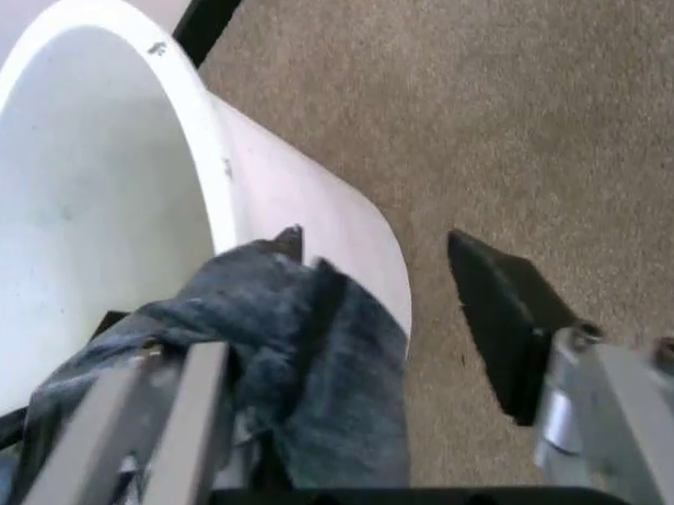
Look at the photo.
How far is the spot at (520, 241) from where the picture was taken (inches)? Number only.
12.2

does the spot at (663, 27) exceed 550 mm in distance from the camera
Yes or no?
no

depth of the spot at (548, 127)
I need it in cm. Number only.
30.1

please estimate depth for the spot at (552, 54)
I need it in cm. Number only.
30.1

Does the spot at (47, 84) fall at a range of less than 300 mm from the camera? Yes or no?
yes

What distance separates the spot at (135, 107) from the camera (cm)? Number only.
22.4

